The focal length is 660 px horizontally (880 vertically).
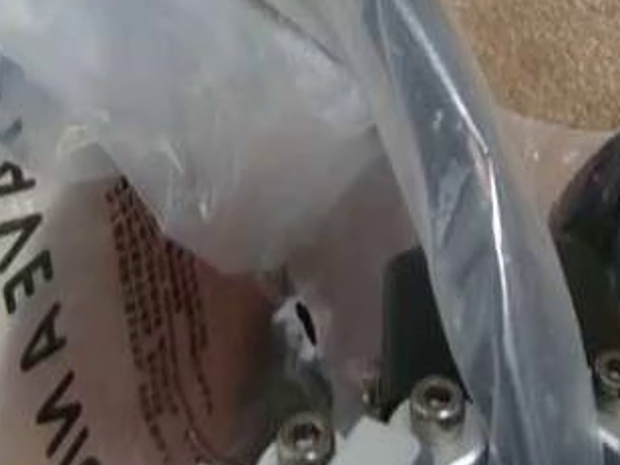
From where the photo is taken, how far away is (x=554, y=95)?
356mm

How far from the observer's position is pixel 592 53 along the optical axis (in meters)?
0.342

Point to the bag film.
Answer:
[168, 117]

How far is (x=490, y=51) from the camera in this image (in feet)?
1.266

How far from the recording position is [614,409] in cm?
9.1

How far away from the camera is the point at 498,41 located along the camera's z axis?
0.383 m

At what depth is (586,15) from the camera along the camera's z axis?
1.134ft
